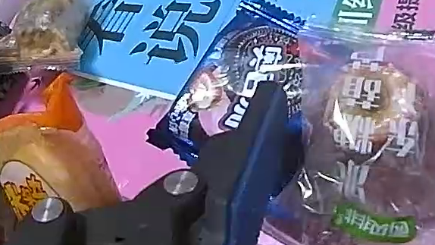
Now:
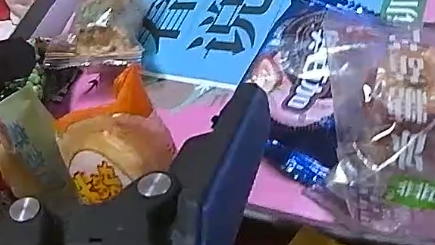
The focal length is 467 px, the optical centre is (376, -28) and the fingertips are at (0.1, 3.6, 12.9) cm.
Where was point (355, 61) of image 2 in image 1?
[297, 82]
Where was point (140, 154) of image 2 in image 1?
[68, 170]
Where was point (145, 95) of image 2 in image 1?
[75, 106]
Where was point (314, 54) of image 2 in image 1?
[254, 71]
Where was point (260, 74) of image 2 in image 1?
[198, 89]
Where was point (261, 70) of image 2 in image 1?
[199, 85]
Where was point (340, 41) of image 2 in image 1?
[283, 59]
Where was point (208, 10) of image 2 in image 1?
[153, 15]
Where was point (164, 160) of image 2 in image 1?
[94, 176]
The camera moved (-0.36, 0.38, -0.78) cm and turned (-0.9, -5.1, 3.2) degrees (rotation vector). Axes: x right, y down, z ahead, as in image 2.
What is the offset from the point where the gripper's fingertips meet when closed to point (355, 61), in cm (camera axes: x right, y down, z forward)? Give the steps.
In image 1: (297, 82)
Lens distortion: too large to triangulate
Estimated depth ~ 14.3 cm
Right of the camera = (x - centre x) * depth / focal length = (355 - 376) * 14.3 / 467 = -0.6 cm
Down from the camera = (y - centre y) * depth / focal length = (61 - (-28)) * 14.3 / 467 = 2.7 cm
Offset = (right, down, depth) - fingertips = (-0.6, 2.7, 14.3) - (0.1, 3.6, 12.9) = (-0.7, -0.9, 1.4) cm
Between the fingers? no
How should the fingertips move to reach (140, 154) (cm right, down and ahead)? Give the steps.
In image 1: (68, 170)
Lens distortion: too large to triangulate
Estimated depth ~ 10.3 cm
Right of the camera ~ -6.1 cm
Down from the camera ~ 4.7 cm
Offset = (right, down, depth) - fingertips = (-6.1, 4.7, 10.3) - (0.1, 3.6, 12.9) = (-6.2, 1.1, -2.6) cm
Between the fingers? no
